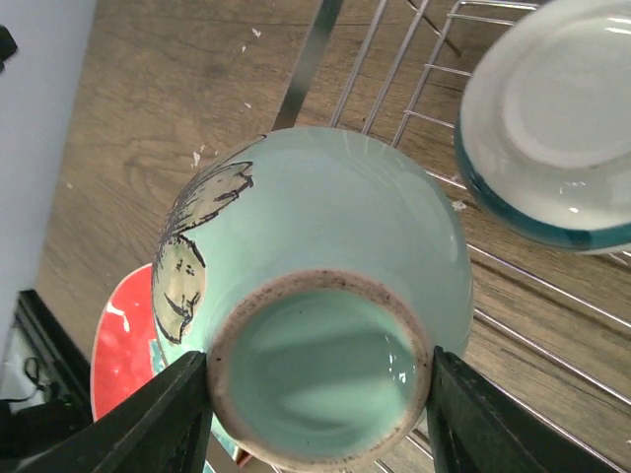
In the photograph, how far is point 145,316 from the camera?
0.379 metres

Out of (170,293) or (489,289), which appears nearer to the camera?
(170,293)

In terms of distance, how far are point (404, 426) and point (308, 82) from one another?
167 millimetres

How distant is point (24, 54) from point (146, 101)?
0.283 metres

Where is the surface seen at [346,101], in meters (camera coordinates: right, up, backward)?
(0.026, 0.106, -0.302)

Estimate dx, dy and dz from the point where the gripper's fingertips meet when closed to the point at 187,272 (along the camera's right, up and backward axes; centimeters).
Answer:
(-3.4, 2.5, -0.4)

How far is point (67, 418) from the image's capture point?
517 mm

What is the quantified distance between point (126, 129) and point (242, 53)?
221 mm

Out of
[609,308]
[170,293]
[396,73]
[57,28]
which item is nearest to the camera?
[170,293]

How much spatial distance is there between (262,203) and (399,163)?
0.044 meters

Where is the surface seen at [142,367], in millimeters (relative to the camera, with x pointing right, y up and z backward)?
(-171, -131, -382)

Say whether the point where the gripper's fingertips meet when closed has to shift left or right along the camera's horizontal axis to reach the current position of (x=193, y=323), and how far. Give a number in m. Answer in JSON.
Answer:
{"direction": "left", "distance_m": 0.032}

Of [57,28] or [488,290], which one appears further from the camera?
[57,28]

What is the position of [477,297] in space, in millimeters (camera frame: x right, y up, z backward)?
(102, -38, -238)

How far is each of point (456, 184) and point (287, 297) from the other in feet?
0.648

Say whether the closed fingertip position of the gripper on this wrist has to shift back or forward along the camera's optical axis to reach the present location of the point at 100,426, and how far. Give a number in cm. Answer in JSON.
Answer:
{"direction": "back", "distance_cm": 3.6}

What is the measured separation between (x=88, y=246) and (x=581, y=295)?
58.6 centimetres

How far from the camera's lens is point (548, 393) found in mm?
213

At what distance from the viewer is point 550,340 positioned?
21.4 centimetres

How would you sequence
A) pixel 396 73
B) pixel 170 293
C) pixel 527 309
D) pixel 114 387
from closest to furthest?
pixel 170 293 → pixel 527 309 → pixel 396 73 → pixel 114 387

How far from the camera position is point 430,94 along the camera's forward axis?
26.3 centimetres

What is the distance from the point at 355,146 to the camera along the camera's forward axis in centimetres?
11.1

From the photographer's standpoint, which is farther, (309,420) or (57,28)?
(57,28)

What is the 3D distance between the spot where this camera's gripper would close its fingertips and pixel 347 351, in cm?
1.2

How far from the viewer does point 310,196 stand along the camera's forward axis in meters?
0.097

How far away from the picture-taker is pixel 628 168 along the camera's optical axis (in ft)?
0.424

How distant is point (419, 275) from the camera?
0.317ft
